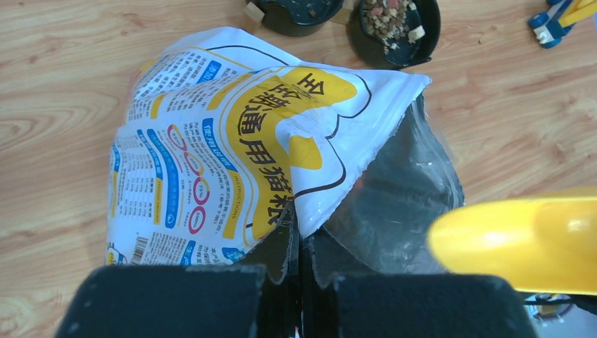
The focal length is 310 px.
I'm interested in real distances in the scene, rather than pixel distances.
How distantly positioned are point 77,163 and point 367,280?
40.9 centimetres

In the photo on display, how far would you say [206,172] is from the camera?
173 mm

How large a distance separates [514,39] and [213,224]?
620 mm

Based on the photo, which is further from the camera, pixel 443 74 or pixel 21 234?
pixel 443 74

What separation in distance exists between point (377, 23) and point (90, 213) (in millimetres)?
433

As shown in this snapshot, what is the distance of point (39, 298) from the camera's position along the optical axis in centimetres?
33.7

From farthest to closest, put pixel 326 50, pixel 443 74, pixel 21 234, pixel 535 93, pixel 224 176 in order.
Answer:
pixel 535 93 > pixel 443 74 > pixel 326 50 > pixel 21 234 > pixel 224 176

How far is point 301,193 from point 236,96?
0.264 ft

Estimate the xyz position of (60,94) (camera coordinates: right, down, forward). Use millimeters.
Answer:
(-273, -87, 336)

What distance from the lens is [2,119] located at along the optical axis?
1.055 ft

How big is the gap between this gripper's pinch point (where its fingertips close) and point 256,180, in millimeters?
26

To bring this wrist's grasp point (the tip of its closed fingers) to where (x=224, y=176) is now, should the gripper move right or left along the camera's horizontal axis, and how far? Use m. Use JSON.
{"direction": "left", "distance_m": 0.042}

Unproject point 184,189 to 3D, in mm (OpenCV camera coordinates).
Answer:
(-73, 11, 184)

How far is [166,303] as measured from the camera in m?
0.031

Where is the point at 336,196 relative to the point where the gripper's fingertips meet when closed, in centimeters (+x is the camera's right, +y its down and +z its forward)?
(1.3, -0.9, -3.6)

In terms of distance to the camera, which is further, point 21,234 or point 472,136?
point 472,136

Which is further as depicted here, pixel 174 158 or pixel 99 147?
pixel 99 147

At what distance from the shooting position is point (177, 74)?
8.20 inches

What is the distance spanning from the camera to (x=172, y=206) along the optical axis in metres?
0.188

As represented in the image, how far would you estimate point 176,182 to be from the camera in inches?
7.36

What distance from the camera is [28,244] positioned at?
0.332m

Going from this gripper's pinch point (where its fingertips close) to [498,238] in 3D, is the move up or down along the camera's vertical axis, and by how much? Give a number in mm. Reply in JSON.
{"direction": "down", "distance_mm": 22}

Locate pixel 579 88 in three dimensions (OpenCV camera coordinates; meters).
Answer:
(0.540, -0.164, 0.590)

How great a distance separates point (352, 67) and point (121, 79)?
301 millimetres

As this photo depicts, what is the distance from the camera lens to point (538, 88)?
0.557 metres

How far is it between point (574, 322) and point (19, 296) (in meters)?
0.908

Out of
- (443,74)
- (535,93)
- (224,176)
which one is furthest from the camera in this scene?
(535,93)
